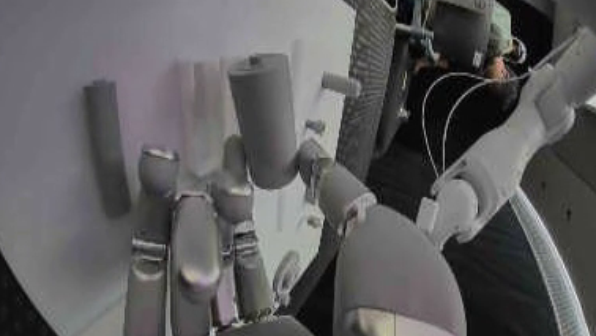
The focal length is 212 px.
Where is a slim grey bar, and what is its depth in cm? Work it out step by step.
Position in the image: (106, 145)
Endpoints: (98, 80), (115, 218)
Size in the image = sqrt((115 - 98)^2 + (218 - 80)^2) = 139 px
True size ≈ 5.8 cm
Distance from the camera = focal length * true size / size in the image = 212 * 5.8 / 139 = 8.8 cm
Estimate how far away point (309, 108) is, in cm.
23.1
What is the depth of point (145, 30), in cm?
8.0
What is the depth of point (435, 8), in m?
0.78
